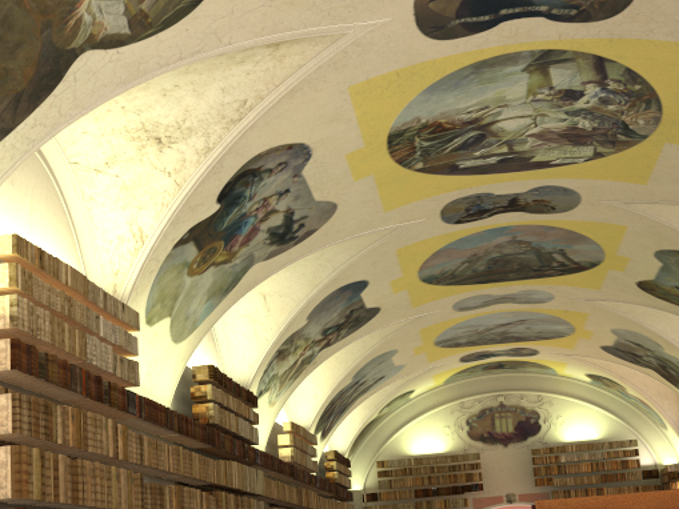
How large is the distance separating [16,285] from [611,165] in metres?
10.6

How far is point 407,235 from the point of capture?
21118 millimetres

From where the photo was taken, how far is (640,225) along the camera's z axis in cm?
2115

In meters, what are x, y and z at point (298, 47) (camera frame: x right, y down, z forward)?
(-0.45, -2.24, 13.00)

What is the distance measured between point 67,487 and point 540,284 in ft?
55.7

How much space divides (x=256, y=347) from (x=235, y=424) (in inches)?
106

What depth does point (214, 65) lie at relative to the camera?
42.2 ft

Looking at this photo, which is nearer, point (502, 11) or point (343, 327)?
point (502, 11)

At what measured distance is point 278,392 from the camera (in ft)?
81.3

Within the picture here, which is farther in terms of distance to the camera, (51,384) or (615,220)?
(615,220)

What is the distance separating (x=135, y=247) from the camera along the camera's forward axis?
14.6 meters

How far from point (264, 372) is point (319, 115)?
362 inches

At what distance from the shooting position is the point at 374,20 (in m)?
12.9

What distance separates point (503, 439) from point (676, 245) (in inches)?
722

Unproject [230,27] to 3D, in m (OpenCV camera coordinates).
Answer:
(-1.07, -2.22, 11.75)

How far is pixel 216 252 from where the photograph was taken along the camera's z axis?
1654cm

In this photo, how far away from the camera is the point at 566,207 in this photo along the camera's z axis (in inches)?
816

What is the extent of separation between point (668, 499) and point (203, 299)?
393 inches

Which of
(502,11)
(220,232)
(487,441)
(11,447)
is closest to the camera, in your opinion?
(11,447)

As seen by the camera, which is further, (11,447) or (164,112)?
(164,112)

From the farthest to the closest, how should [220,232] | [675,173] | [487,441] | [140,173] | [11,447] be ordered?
1. [487,441]
2. [675,173]
3. [220,232]
4. [140,173]
5. [11,447]

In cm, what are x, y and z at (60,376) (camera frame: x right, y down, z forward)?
(-273, 120, 1157)

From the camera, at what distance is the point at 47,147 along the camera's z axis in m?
13.6
